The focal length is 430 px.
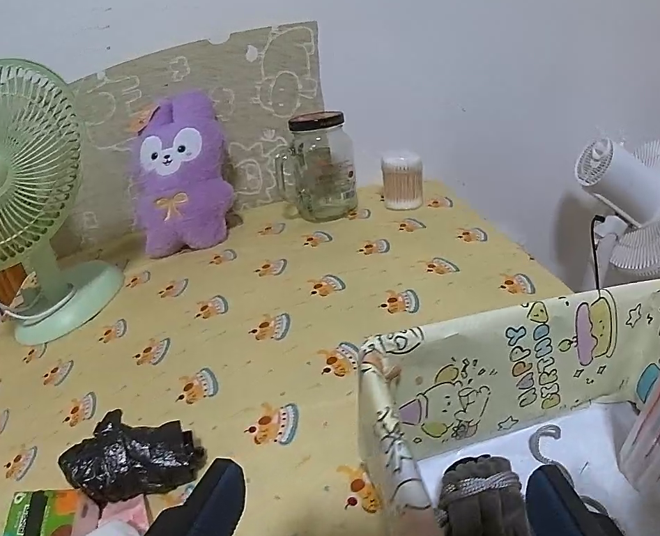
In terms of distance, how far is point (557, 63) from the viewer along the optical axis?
0.62m

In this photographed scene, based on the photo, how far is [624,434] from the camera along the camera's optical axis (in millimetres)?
205

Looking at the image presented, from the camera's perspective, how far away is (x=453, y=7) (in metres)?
0.57

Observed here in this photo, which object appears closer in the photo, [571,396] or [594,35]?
[571,396]

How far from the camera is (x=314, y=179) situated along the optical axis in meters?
0.55

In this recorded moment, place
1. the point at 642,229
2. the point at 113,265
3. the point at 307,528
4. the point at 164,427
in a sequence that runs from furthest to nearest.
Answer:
the point at 642,229
the point at 113,265
the point at 164,427
the point at 307,528

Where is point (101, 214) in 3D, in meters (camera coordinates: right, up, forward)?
(-0.365, 0.100, 0.617)

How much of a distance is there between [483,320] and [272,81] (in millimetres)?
525

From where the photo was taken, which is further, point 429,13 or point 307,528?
point 429,13

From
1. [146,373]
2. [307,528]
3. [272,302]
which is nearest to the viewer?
[307,528]

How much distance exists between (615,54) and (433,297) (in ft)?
2.21

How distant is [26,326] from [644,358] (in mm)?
613

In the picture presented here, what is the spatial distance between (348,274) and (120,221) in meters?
0.41

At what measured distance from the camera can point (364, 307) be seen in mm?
380

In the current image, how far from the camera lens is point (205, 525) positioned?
0.08 m

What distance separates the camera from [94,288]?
481mm

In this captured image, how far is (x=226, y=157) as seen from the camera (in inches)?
24.58

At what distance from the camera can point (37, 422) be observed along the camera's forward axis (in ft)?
1.00

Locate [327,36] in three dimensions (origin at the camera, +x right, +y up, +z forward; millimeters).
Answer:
(-13, 343, 568)

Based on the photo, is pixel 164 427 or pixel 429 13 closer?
pixel 164 427

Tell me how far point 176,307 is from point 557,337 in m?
0.36

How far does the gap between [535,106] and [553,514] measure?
73.8cm

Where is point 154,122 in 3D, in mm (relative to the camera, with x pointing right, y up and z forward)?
(-243, 209, 538)
